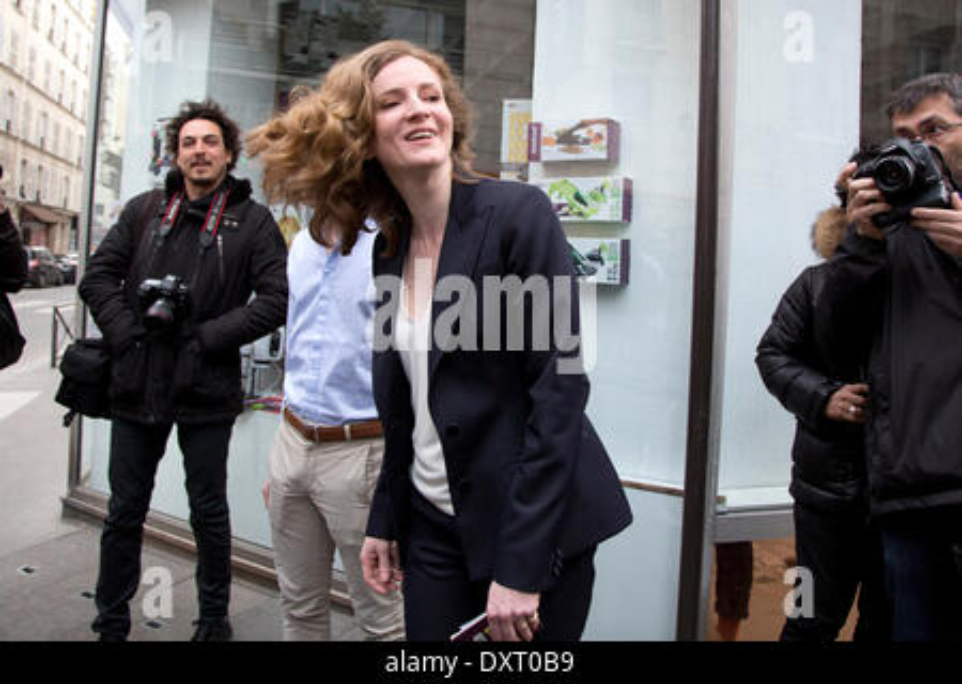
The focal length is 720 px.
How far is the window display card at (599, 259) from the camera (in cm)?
317.2
